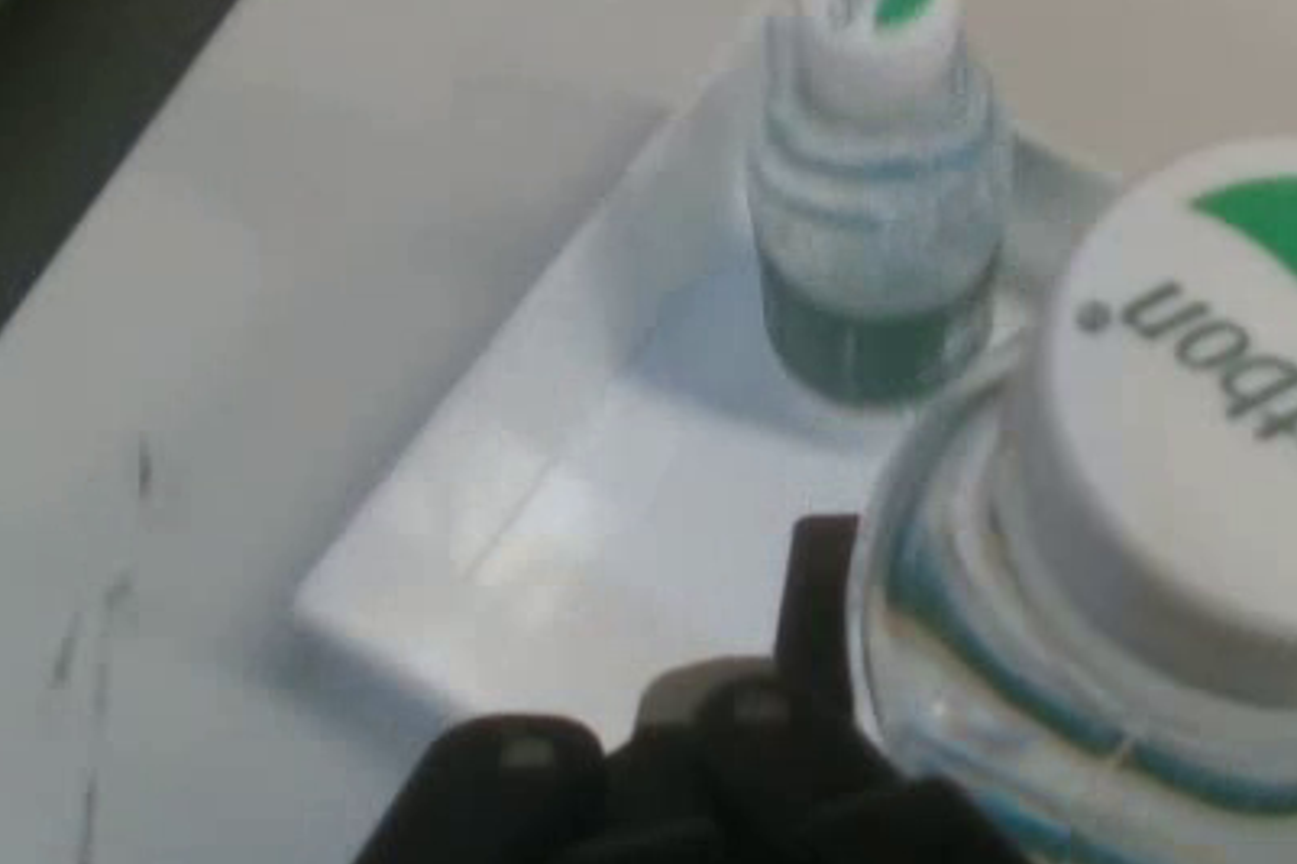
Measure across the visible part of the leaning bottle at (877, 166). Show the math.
Actual size ≈ 6.0 cm
Endpoints: (745, 166), (1010, 166)
Size in pixels = 1010 − 745 = 265 px
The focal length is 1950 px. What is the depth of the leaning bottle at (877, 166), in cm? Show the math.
Depth = focal length × actual size / size in pixels = 1950 × 6.0 / 265 = 44.2 cm
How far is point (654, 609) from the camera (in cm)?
53.2
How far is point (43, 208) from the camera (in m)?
0.812
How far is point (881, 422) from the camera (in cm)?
54.8
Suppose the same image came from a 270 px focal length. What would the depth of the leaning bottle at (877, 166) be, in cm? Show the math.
Depth = focal length × actual size / size in pixels = 270 × 6.0 / 265 = 6.1 cm
